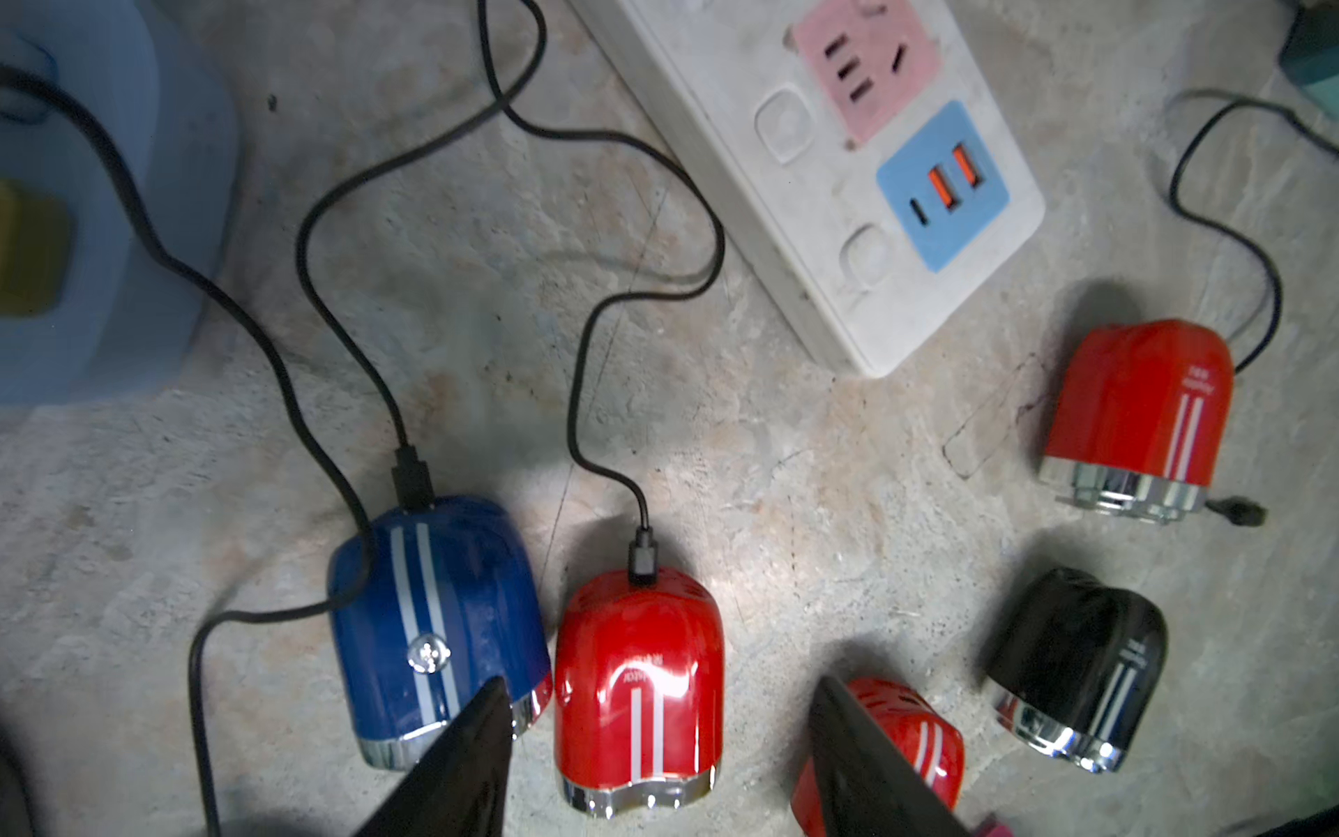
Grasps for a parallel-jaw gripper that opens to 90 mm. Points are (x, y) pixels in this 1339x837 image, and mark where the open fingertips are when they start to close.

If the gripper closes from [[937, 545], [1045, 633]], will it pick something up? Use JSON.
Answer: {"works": false, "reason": "finger_hits_object"}

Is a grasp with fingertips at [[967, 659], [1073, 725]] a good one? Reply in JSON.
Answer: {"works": true}

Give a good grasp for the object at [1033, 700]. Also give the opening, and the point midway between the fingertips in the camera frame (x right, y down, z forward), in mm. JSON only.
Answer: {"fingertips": [[994, 736], [1084, 545]], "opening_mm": 85, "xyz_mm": [159, 85, 197]}

